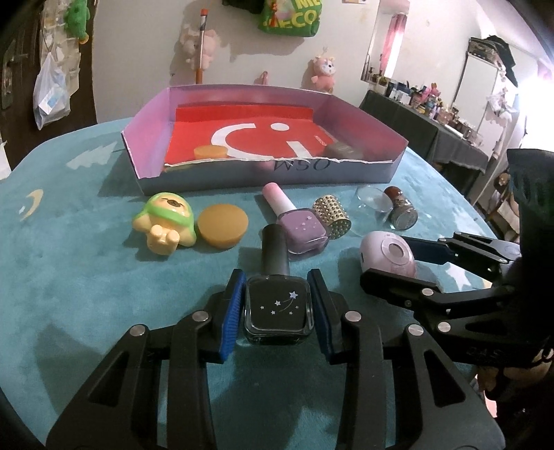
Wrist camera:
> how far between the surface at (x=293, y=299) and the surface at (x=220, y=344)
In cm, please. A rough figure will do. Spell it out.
four centimetres
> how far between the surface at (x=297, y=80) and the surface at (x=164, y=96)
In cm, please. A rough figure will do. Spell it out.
one hundred fifteen centimetres
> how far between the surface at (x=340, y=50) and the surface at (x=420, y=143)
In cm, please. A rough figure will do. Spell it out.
seventy-eight centimetres
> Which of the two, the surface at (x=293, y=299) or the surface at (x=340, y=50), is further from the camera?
the surface at (x=340, y=50)
